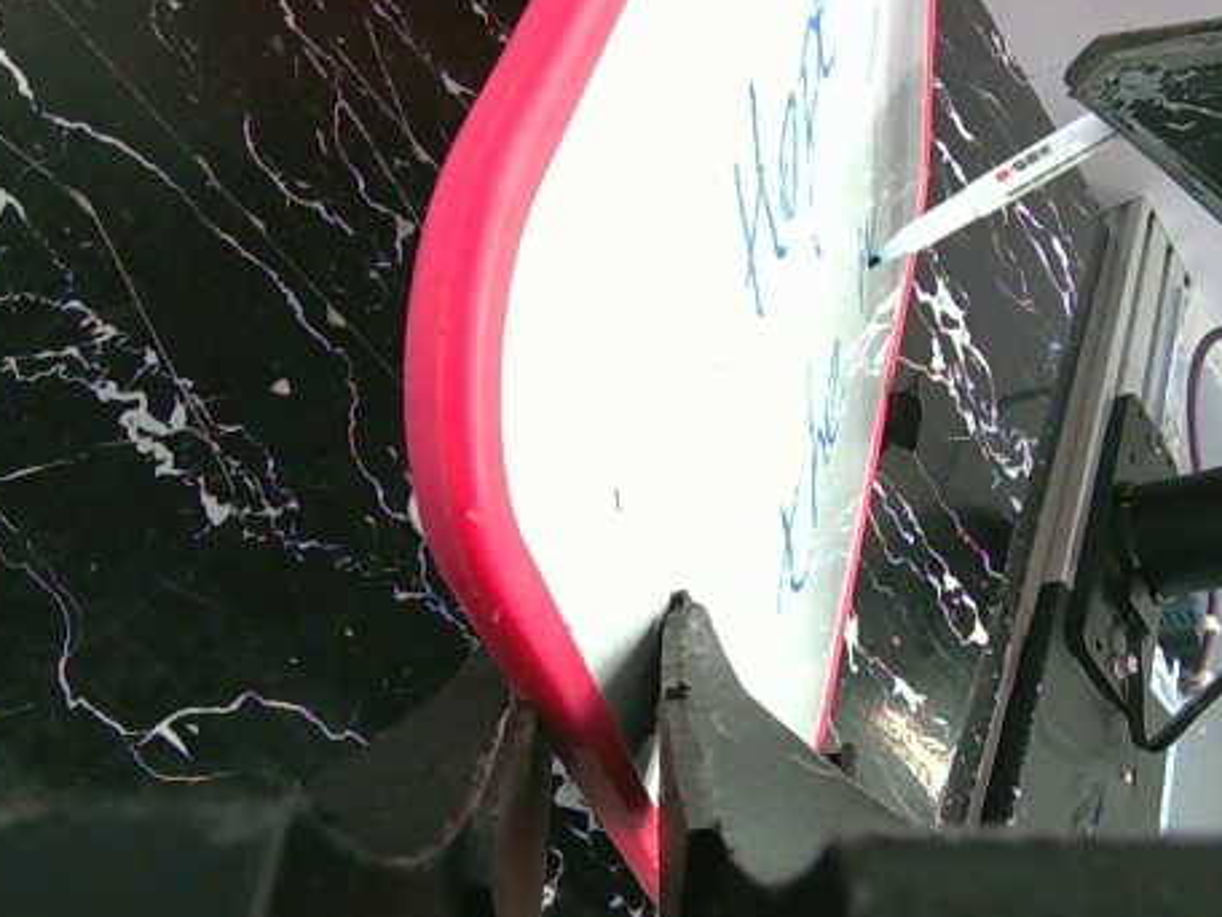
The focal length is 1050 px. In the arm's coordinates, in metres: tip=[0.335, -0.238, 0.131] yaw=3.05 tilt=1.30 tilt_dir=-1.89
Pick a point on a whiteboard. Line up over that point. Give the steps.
Whiteboard: at (655, 325)
Going straight down, the gripper lands at: (253, 719)
Error right in the image ≈ -0.020 m (as if seen from straight overhead; perspective puts the point's pixel right of the landing spot)
Error up in the image ≈ 0.027 m
Image right, in the arm's axes = (cos(yaw), sin(yaw)) = (cos(3.05), sin(3.05)) = (-0.996, 0.091)
Image up, in the arm's axes = (-sin(yaw), cos(yaw)) = (-0.091, -0.996)
Move = error right · image right + error up · image up = -0.020 · (-0.996, 0.091) + 0.027 · (-0.091, -0.996) = (0.017, -0.029) m
New position = tip + move = (0.335, -0.238) + (0.017, -0.029) = (0.352, -0.267) m
Length of the move = √(0.017² + (-0.029)²) = 0.034 m
Already lined up (within 0.02 m)? 0.034 ≥ 0.02, so no
